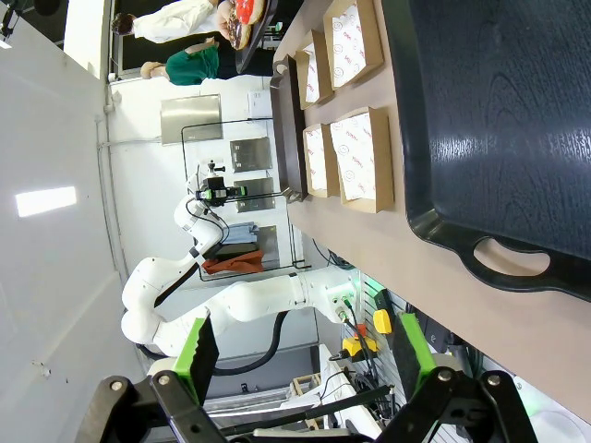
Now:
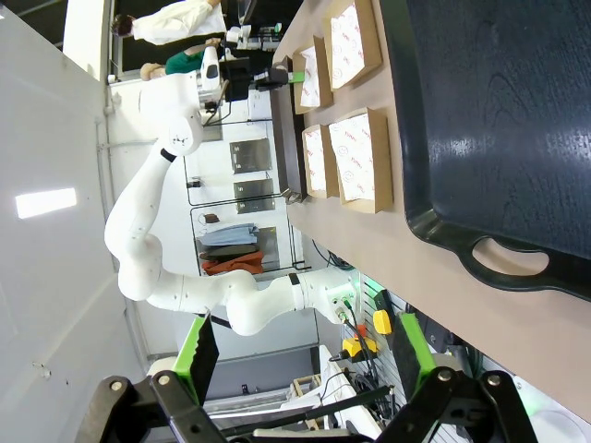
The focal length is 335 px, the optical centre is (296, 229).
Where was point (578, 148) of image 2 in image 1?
[581, 148]
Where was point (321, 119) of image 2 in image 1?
[322, 118]
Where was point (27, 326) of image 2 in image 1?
[27, 324]
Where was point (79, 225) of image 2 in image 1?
[79, 224]
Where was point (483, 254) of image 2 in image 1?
[484, 254]
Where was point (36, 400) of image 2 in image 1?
[36, 398]
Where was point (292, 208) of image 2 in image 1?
[292, 207]
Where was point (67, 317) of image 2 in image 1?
[67, 316]
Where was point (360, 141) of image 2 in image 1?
[361, 140]
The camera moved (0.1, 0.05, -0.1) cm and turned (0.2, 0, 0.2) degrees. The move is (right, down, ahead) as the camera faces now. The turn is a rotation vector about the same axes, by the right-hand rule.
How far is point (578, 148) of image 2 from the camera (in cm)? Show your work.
Same point in image 1: (581, 148)
Lens distortion: too large to triangulate
Estimated depth ≈ 16.3 cm
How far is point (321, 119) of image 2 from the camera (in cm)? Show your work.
Same point in image 1: (322, 118)
Lens distortion: small
With the camera's turn undone = (322, 118) rotated by (-0.2, 0, -0.2) degrees = (322, 119)
Parallax in x = 322 - 321 = 1 px, too small to triangulate
Estimated depth ≈ 68.4 cm
